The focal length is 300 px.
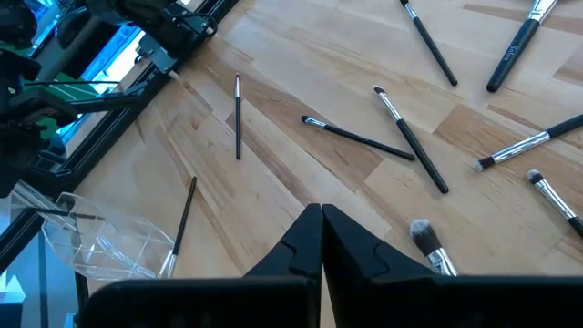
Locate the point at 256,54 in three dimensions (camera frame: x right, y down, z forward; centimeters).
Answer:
(-6.4, -17.2, 45.9)

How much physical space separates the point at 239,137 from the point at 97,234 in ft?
0.897

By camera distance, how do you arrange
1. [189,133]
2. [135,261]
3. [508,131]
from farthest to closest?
[189,133] > [135,261] > [508,131]

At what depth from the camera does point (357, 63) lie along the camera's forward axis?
34.9 cm

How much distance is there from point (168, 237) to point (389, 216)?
28.5 cm

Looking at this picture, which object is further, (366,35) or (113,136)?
(113,136)

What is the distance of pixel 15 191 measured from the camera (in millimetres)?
488

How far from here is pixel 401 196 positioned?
10.21 inches

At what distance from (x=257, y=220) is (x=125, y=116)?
40.0cm

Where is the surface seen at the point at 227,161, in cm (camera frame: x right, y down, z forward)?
(-9.3, -0.3, 39.0)

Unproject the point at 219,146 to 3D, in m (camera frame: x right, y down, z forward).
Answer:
(-0.109, -0.025, 0.411)

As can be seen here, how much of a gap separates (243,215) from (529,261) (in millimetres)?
261

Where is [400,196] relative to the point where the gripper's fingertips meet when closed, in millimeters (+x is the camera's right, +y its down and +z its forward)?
(81, 10, 151)

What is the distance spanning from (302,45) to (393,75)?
0.500 feet

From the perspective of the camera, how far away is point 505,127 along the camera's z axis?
24.0 cm

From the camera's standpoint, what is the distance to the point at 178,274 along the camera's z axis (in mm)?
350

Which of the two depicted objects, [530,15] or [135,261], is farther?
[135,261]

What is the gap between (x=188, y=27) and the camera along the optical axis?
1.784 feet

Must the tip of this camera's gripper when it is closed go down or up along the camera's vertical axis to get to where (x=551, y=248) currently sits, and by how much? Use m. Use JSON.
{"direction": "down", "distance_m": 0.038}

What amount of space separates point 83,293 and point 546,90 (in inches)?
23.73

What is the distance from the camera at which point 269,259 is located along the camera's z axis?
0.212ft

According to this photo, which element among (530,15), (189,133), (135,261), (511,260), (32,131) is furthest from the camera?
(189,133)

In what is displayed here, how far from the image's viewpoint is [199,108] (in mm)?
475

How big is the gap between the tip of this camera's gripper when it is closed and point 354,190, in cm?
18.0

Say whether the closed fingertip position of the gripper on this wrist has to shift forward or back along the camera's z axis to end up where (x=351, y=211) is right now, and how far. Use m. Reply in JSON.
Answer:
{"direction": "forward", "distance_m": 0.168}

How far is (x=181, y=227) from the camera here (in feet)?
1.240
